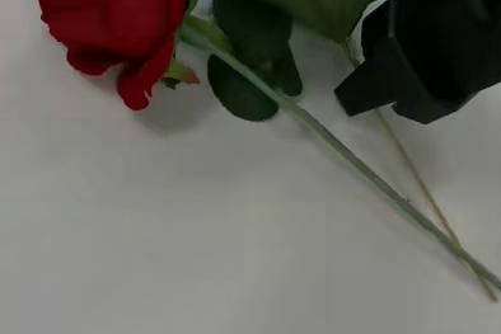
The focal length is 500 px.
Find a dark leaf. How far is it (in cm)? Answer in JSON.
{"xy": [238, 95], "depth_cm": 29.1}
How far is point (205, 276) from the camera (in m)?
0.253
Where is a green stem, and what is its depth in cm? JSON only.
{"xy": [191, 31], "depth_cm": 26.5}
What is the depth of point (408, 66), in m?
0.240
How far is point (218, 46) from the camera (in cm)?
27.2
